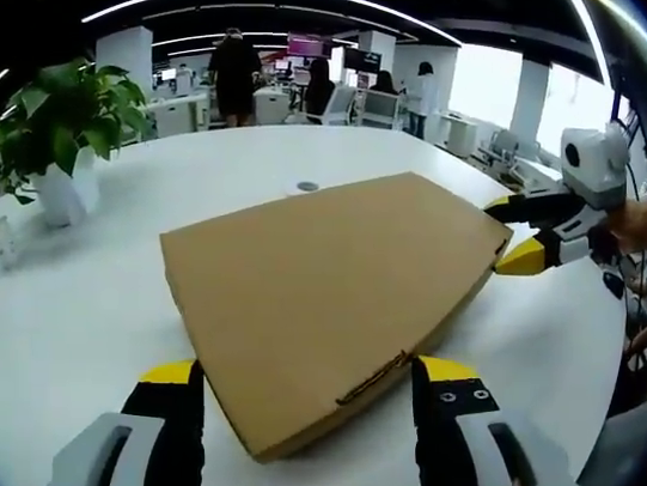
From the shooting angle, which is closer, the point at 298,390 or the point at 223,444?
the point at 298,390

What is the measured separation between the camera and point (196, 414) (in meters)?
0.073

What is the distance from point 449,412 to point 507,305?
0.278 meters

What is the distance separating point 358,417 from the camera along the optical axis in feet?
0.508

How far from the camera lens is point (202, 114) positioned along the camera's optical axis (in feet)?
8.378

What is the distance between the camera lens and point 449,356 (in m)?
0.202

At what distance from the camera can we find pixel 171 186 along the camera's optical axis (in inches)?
16.52

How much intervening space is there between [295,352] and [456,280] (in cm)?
10.9

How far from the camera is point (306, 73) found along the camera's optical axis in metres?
2.644

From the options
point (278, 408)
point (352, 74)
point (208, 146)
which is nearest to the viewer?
point (278, 408)

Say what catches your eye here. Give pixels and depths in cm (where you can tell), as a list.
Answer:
- shoe box [325, 301]: 12.3 cm
- small round port [307, 187]
- wide white round table [62, 324]
- potted plant [56, 133]

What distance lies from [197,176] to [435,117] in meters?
4.231

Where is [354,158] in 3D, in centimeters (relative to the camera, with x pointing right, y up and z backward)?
(8.1, 21.5, -61.9)

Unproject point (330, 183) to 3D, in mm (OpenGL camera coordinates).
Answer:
(14, 112, -469)

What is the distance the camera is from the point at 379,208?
7.99 inches

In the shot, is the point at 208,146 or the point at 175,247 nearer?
the point at 175,247

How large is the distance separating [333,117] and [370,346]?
259.6 cm

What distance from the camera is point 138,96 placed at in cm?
32.7
